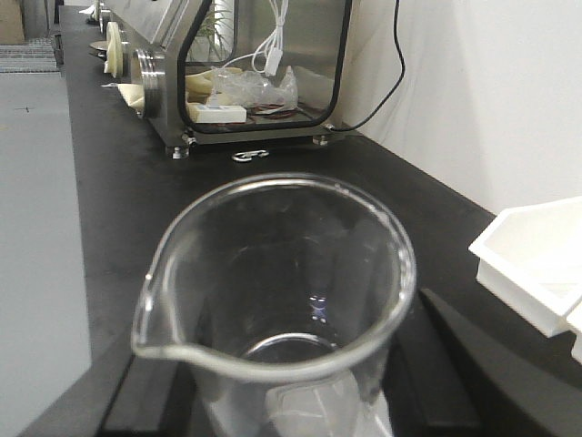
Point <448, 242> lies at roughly 0.81 m from the camera.
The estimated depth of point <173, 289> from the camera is 0.10 m.
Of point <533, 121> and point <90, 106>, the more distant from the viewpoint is point <90, 106>.
